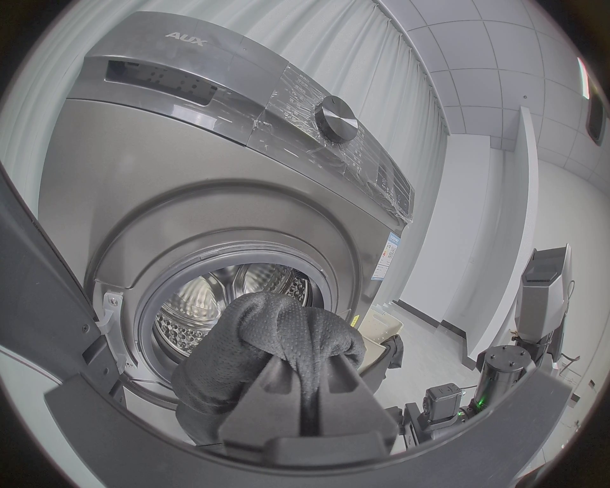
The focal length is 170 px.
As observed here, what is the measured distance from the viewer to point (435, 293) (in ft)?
6.059

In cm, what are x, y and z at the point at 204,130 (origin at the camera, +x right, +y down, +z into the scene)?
(-9.0, -10.1, 11.6)

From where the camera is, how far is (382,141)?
3.358ft

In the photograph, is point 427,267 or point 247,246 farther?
point 427,267

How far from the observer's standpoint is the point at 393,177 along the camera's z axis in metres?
0.285

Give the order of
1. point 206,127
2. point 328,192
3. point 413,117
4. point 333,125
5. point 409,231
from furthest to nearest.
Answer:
point 409,231, point 413,117, point 328,192, point 333,125, point 206,127

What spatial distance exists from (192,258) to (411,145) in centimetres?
185.6

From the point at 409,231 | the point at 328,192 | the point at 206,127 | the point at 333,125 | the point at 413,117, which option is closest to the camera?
the point at 206,127

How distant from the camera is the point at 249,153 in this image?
14.4cm

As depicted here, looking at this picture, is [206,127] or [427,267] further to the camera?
[427,267]

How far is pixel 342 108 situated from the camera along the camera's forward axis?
6.62 inches

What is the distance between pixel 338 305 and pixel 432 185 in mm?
2358

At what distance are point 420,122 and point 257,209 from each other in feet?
6.831

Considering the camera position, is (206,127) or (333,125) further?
(333,125)

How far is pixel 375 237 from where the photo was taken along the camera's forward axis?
0.999 ft

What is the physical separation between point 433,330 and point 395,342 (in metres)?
1.740

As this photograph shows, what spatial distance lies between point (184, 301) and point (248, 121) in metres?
0.524

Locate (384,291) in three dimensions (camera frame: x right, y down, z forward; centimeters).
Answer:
(96.2, 57.4, 181.9)

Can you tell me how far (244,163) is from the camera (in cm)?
14.6

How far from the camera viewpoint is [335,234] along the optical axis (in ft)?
0.823

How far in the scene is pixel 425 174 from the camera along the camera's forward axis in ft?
5.174

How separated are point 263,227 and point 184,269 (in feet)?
0.329

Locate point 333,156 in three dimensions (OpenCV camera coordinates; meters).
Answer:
(0.036, -0.108, 0.189)
